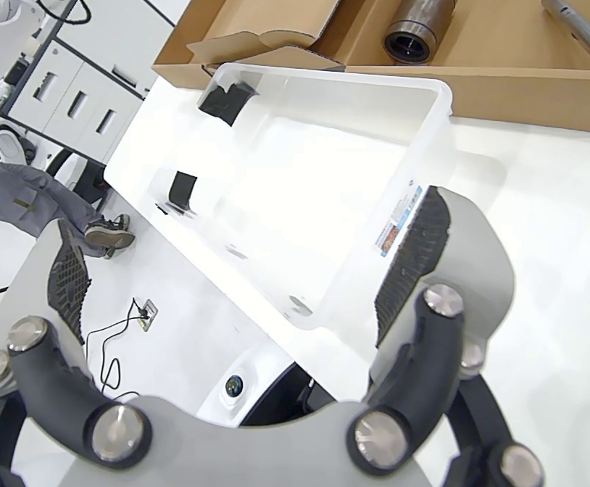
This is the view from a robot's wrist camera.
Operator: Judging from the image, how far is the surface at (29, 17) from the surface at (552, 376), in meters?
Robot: 0.701 meters.
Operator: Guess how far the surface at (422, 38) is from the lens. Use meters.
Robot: 0.325 meters.
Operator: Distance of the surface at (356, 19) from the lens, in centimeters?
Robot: 34.4 centimeters.
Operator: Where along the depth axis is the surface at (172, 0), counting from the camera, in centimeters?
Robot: 288.0 centimeters.
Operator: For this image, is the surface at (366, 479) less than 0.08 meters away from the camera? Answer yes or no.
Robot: Yes.
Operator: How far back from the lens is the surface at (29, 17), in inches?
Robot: 16.0 inches.
